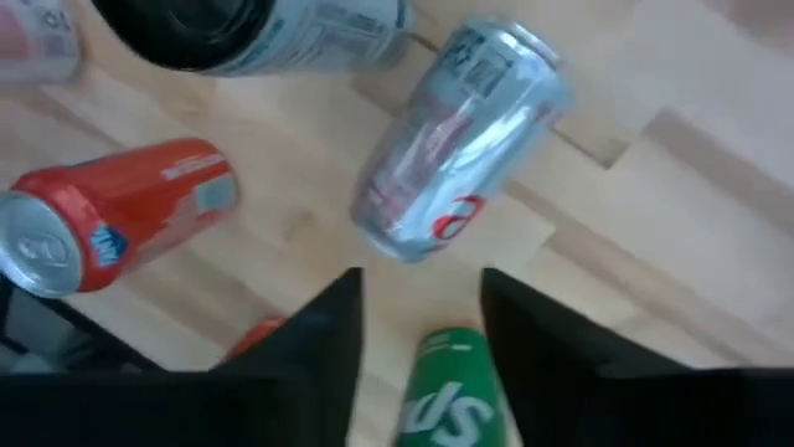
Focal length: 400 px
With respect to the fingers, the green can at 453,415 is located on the right.
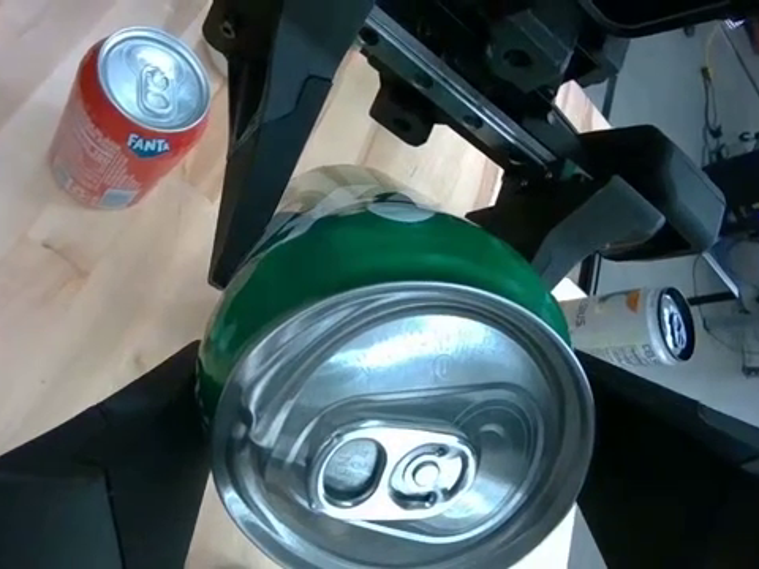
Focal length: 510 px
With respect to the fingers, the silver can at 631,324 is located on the right.
